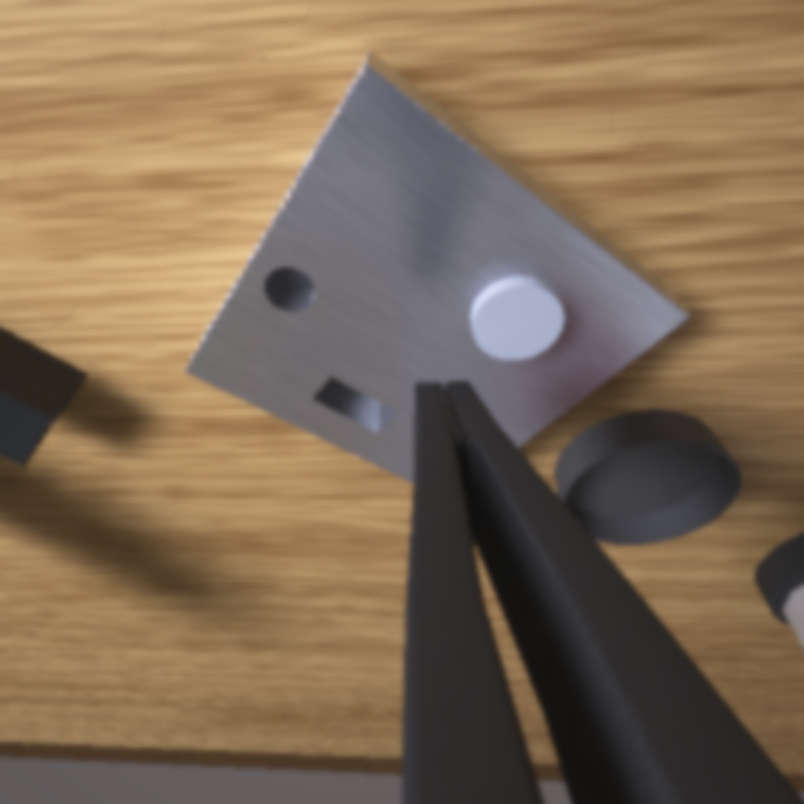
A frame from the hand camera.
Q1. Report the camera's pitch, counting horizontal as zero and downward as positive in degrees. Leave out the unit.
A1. 47

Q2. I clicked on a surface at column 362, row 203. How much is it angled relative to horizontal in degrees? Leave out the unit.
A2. 0

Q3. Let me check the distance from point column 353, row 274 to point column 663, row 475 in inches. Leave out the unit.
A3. 7

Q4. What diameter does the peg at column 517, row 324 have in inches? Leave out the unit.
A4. 1

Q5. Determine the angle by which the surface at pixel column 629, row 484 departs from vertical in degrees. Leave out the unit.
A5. 90

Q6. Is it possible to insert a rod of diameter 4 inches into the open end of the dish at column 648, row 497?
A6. no

